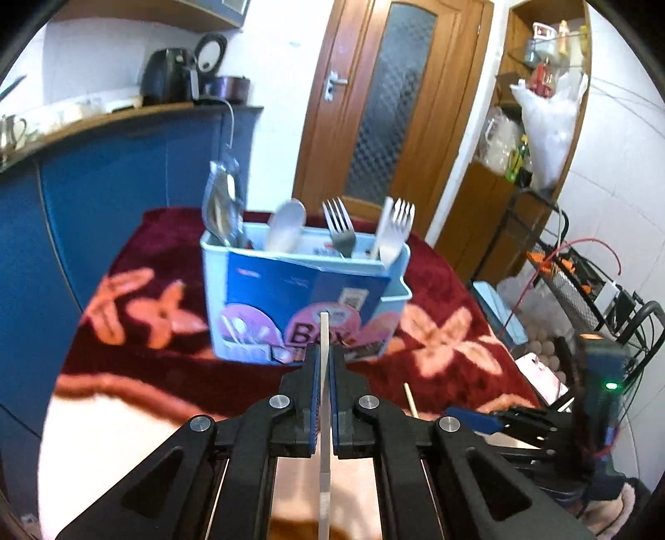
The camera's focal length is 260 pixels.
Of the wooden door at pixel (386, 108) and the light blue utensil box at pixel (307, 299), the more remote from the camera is the wooden door.
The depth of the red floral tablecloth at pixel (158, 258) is 30.9 cm.
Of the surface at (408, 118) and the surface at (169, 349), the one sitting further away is the surface at (408, 118).
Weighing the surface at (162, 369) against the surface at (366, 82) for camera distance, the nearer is the surface at (162, 369).
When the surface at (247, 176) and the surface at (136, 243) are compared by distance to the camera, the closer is the surface at (136, 243).
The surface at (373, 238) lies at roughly 26.0 cm from the camera.
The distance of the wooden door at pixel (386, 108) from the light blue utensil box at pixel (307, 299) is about 134.7 cm.
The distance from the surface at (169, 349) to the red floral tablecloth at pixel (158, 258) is 15.1 cm.
